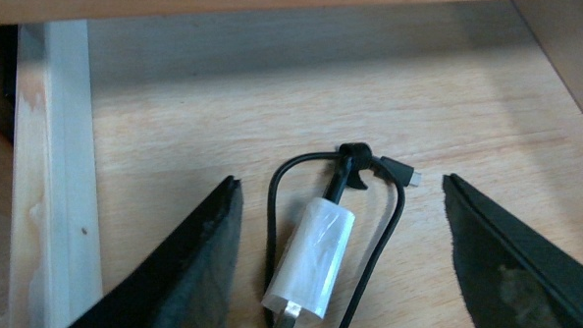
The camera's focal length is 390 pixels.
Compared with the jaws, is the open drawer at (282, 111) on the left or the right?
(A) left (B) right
(A)
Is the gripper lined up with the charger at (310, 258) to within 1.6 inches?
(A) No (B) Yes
(A)
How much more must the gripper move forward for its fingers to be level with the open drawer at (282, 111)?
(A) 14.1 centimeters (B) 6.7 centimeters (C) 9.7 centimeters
(A)
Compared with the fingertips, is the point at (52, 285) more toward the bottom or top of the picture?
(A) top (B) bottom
(B)
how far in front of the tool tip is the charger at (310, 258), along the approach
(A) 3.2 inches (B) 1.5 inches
(B)
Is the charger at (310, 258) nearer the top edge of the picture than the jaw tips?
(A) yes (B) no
(B)
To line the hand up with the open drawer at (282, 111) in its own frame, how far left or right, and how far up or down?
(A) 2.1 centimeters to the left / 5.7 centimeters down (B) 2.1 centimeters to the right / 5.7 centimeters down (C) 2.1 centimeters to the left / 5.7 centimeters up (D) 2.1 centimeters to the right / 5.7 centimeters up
(A)
